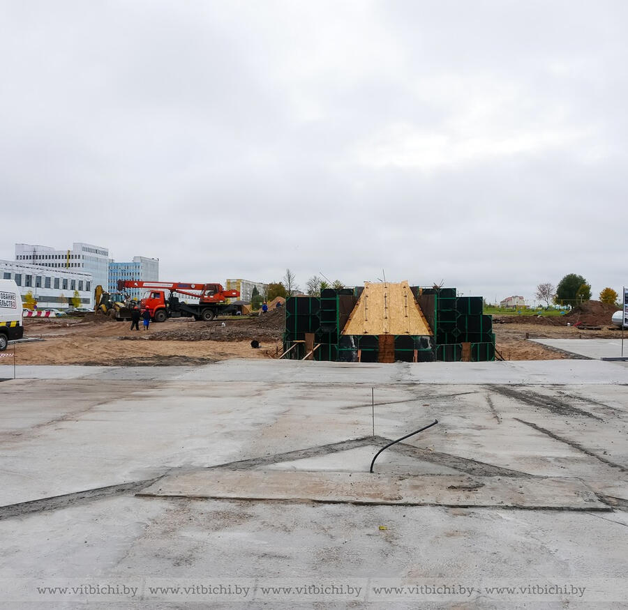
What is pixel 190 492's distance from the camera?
4625 mm

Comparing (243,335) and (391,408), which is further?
(243,335)

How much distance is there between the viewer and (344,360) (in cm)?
1966

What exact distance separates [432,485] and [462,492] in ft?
0.94

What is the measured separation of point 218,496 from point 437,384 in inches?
313

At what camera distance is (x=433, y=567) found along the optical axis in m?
3.38

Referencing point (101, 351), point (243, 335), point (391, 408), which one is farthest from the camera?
point (243, 335)

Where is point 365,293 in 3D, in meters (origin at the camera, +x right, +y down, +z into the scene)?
(2.15, -0.49, 22.36)

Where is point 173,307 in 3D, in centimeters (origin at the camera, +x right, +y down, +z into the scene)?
(-1049, 16, 4041)

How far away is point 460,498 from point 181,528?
2.25 m

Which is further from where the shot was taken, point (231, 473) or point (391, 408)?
point (391, 408)

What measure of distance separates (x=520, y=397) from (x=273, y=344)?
18.0m

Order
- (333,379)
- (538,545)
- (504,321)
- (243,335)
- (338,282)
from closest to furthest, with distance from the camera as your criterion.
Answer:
(538,545) → (333,379) → (243,335) → (504,321) → (338,282)

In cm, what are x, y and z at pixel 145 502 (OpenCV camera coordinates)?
(-138, 162, 443)

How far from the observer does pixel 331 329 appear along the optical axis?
20875 mm

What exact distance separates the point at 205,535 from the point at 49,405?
255 inches

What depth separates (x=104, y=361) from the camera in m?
16.5

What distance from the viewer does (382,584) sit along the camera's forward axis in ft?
10.5

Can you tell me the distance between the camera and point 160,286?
40750 millimetres

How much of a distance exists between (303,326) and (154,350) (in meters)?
5.91

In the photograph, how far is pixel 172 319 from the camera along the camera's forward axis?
43625 mm

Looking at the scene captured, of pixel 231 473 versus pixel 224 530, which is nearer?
pixel 224 530

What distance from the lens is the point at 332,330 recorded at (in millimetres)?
20844
